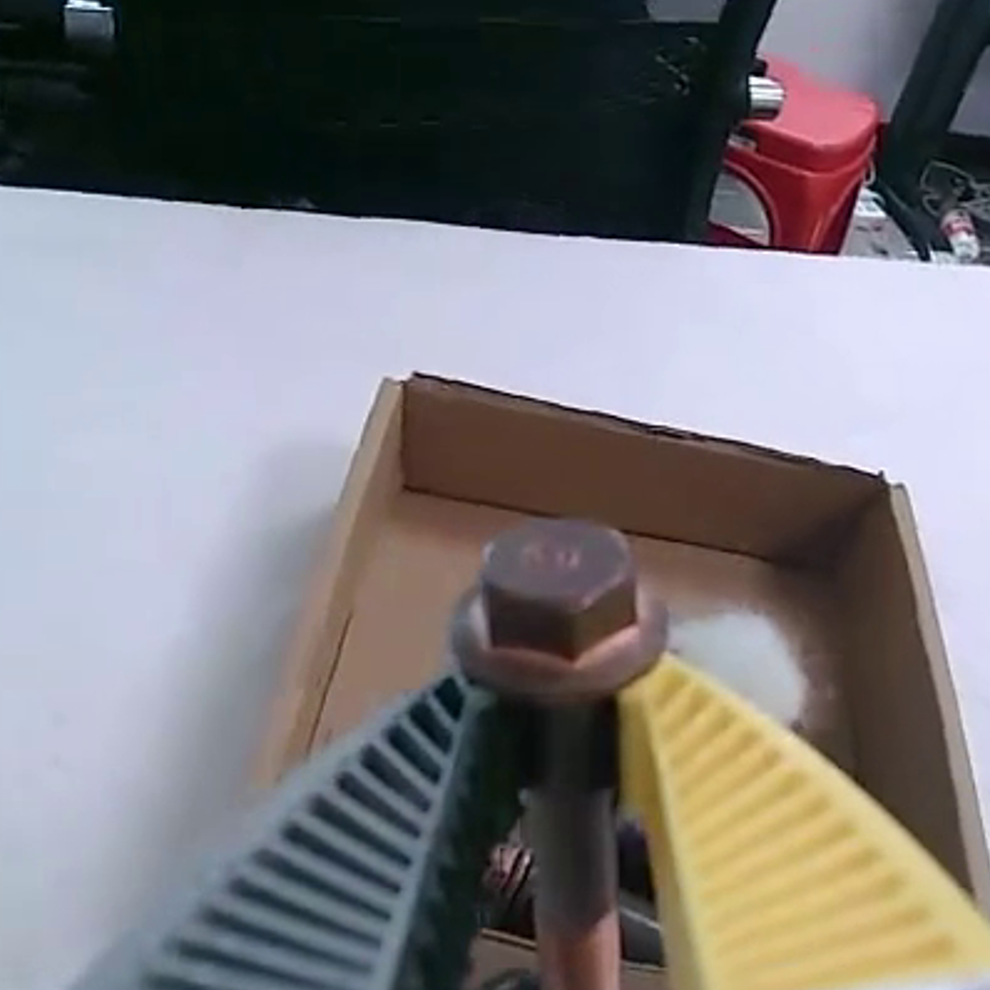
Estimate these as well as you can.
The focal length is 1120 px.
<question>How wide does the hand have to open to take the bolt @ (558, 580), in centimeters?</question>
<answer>1.6cm.</answer>
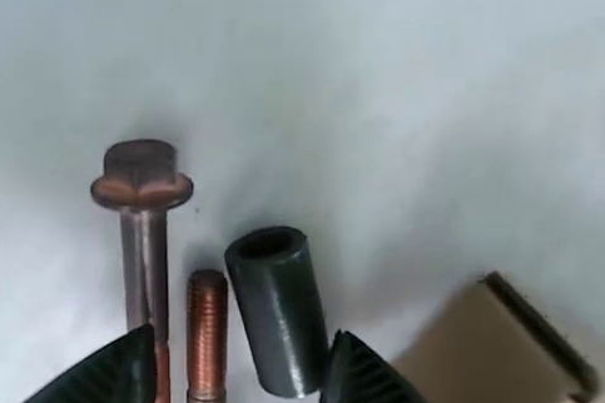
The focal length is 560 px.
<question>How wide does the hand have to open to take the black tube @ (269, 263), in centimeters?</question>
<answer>1.9cm.</answer>
